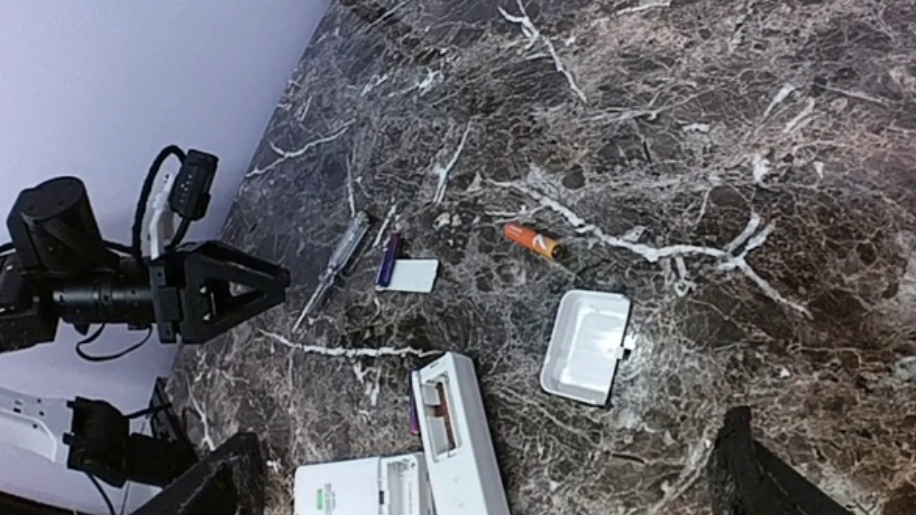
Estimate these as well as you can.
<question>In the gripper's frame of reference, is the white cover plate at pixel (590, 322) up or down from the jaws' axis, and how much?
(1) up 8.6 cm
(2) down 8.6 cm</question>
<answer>2</answer>
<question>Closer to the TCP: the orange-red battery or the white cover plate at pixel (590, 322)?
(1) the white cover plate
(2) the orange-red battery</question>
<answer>1</answer>
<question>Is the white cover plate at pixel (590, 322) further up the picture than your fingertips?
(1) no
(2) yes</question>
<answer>2</answer>
